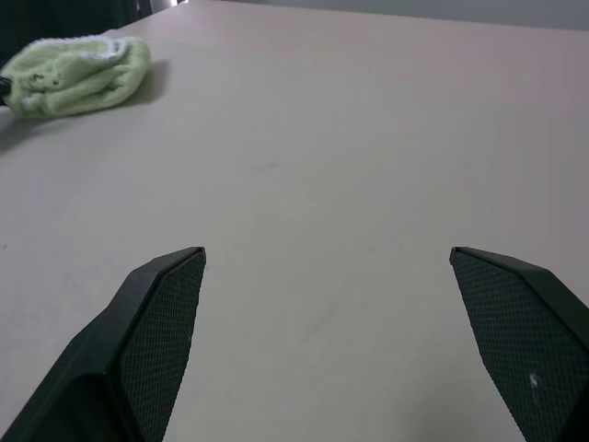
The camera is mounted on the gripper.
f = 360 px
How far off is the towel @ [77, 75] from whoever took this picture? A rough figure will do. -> 39 cm
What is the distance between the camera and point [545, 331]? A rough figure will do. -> 7 cm
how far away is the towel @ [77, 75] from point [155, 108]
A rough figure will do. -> 9 cm
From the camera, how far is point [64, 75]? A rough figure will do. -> 38 cm
